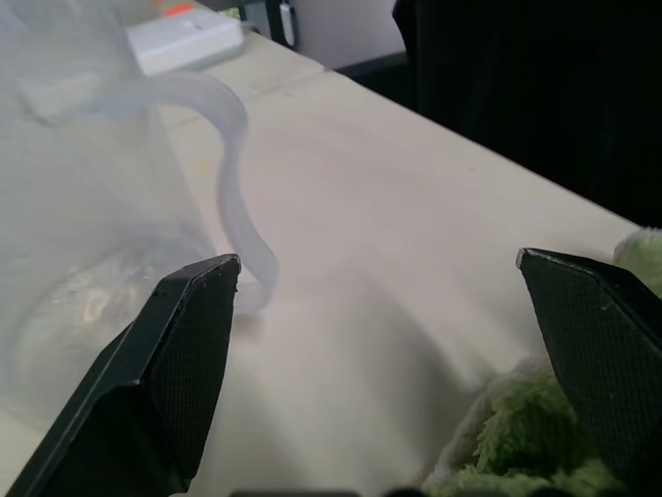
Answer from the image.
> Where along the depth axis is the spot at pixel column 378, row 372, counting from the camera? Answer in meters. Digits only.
0.131
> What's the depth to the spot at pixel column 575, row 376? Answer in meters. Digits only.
0.077
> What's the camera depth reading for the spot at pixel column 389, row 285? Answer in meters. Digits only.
0.155
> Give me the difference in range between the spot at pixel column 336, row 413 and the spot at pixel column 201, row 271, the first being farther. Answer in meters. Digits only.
0.041
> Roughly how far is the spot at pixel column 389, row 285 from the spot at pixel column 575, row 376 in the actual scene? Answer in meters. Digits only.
0.082
